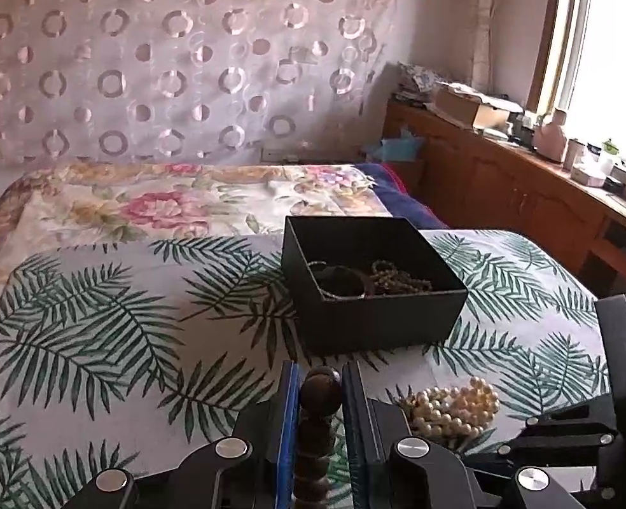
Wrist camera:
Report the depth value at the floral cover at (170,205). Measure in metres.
1.126
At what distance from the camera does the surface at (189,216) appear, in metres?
1.064
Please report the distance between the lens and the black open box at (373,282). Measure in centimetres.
37.6
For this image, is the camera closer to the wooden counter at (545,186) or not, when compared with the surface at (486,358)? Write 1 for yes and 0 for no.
0
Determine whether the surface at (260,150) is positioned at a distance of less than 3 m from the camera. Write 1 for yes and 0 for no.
1
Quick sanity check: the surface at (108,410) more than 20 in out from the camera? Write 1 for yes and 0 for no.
0
